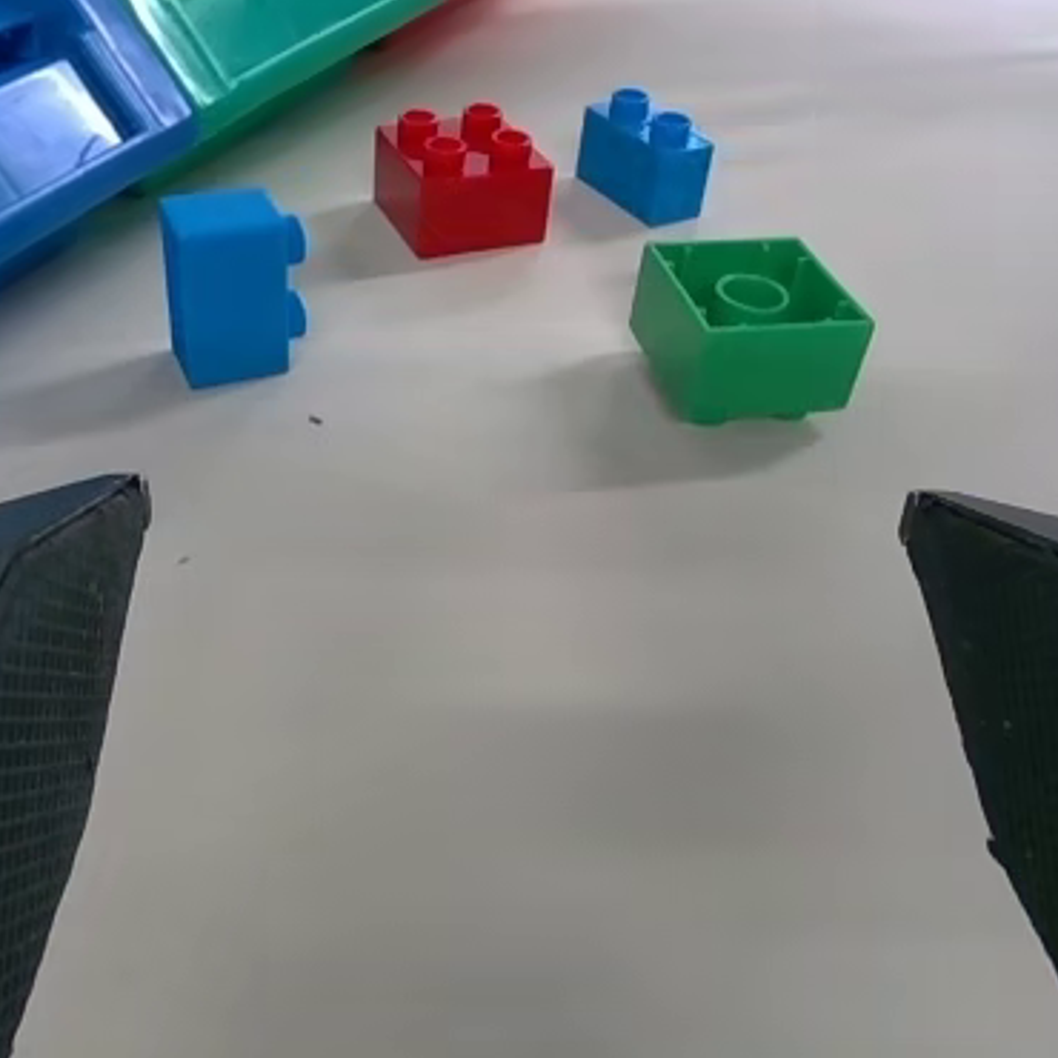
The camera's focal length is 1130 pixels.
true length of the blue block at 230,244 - 3.4 centimetres
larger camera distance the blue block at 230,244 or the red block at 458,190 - The red block
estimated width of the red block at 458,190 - 2.8 centimetres
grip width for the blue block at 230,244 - 2.1 centimetres
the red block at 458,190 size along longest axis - 4.3 centimetres
